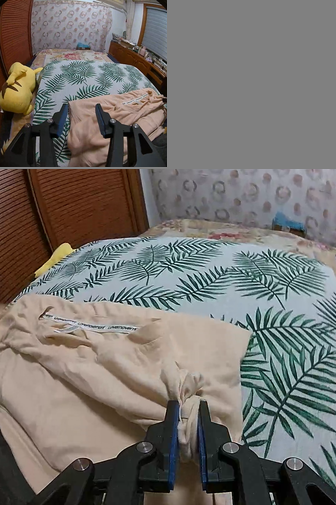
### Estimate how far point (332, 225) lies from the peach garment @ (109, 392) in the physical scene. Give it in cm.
214.1 cm

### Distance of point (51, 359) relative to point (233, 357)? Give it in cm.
18.2 cm

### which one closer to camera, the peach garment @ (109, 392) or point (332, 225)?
The peach garment @ (109, 392)

